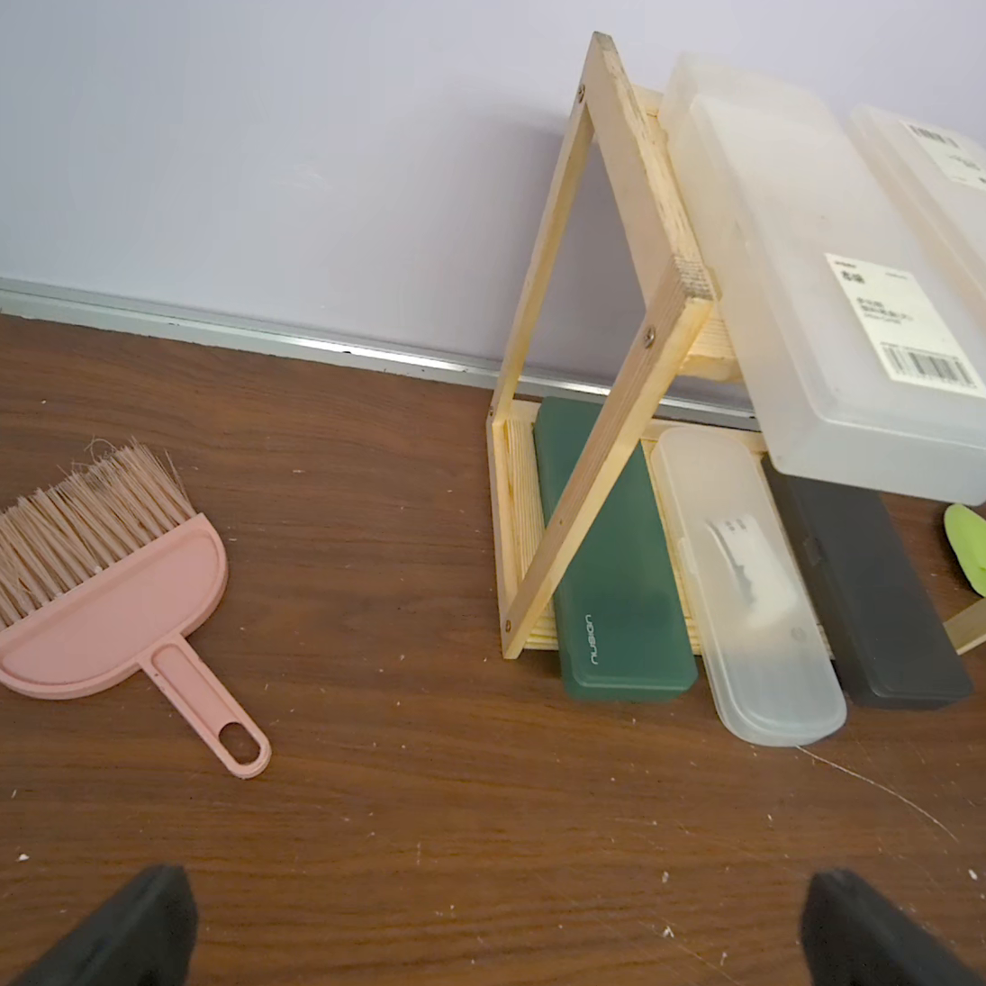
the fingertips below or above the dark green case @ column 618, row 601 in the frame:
below
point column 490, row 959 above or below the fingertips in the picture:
below
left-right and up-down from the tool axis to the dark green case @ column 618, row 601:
0.066 m to the right, 0.101 m down
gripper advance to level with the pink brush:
0.214 m
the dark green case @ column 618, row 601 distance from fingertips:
0.255 m
